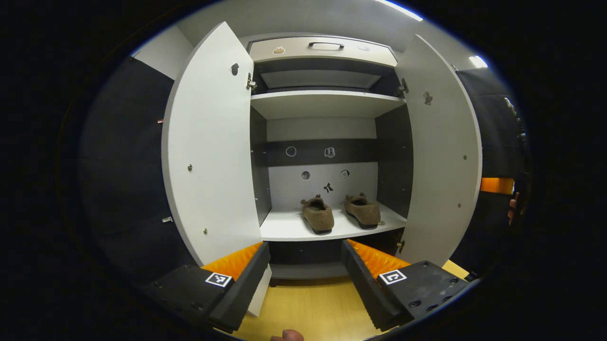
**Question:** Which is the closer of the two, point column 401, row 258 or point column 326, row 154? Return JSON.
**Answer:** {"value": "point column 401, row 258"}

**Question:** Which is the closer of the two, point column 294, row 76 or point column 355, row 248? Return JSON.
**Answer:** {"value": "point column 355, row 248"}

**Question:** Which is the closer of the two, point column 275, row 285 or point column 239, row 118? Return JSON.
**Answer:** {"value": "point column 239, row 118"}

